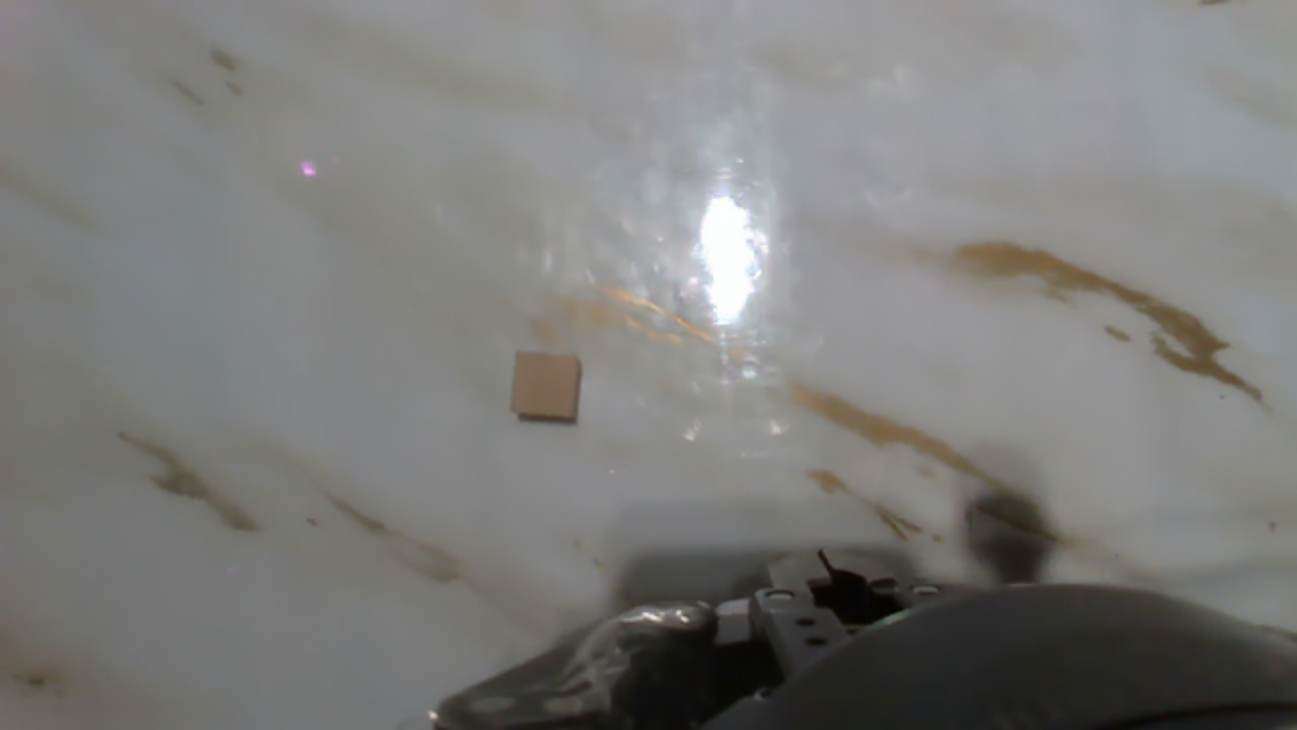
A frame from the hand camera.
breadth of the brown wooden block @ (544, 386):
2 centimeters
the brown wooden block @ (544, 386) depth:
30 centimeters
